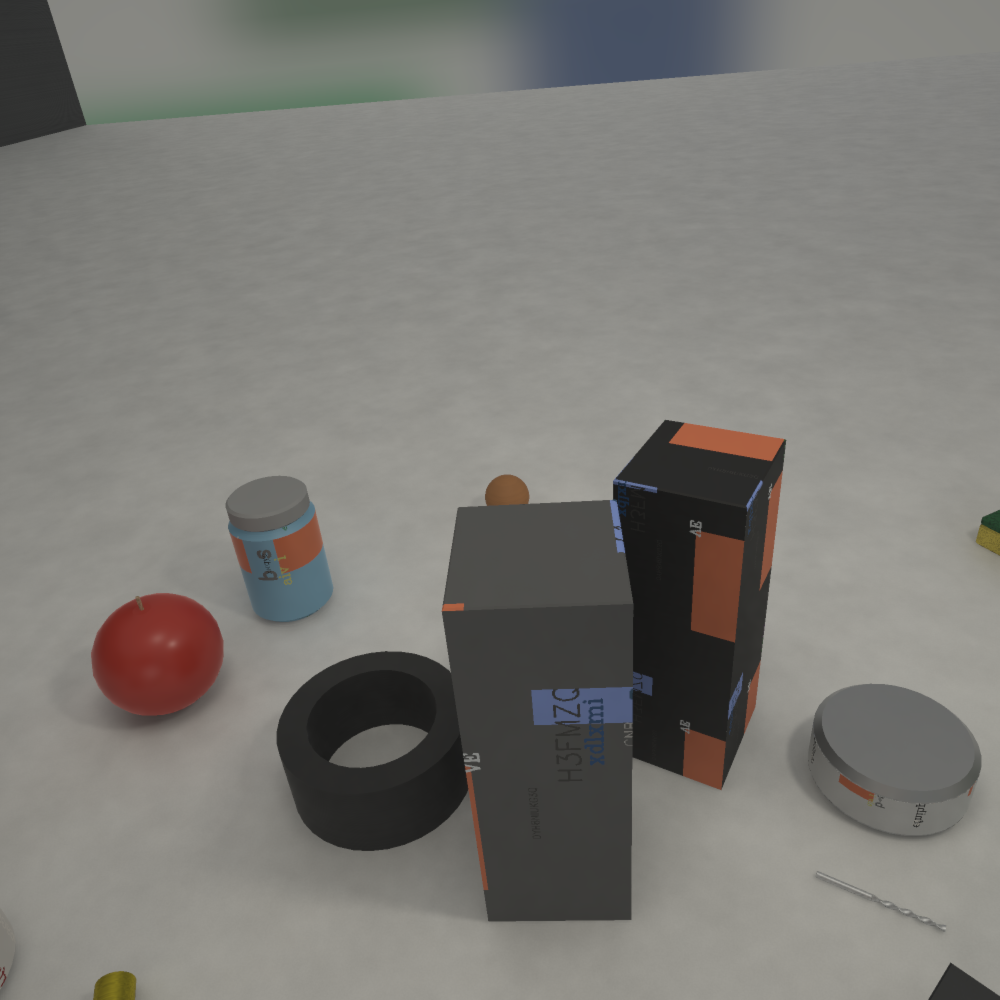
### Give me the range from the camera to the ball at 506,491. (Unit: metres)
0.708 meters.

### How far is the ball at 506,491 to the surface at 89,669? (Unit: metres)
0.354 meters.

### How far away does the box at 545,705 sit from the point where this was shot? (Unit: metres)
0.331 meters.

### Could you work out the distance between the surface at 186,826 and the box at 545,705? (Unit: metres)
0.272 meters.

### Which has the lower depth value, the surface at 186,826 or the surface at 891,460?
The surface at 186,826.

### Work out how much farther the surface at 89,669 lies from the camera than the surface at 544,517 does. (Unit: metres)
0.248 meters.

